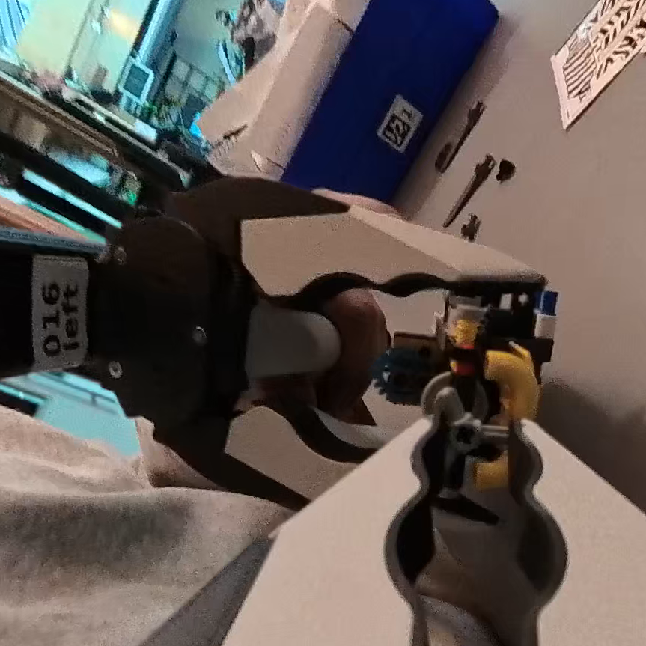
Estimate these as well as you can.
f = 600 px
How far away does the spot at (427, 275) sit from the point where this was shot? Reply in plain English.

The camera is 18.7 centimeters from the spot at (427, 275).

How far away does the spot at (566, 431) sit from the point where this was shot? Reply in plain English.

The camera is 24.6 centimeters from the spot at (566, 431).

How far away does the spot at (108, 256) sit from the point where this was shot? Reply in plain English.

The camera is 25.3 centimeters from the spot at (108, 256).

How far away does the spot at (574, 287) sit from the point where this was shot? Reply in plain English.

The camera is 29.6 centimeters from the spot at (574, 287).

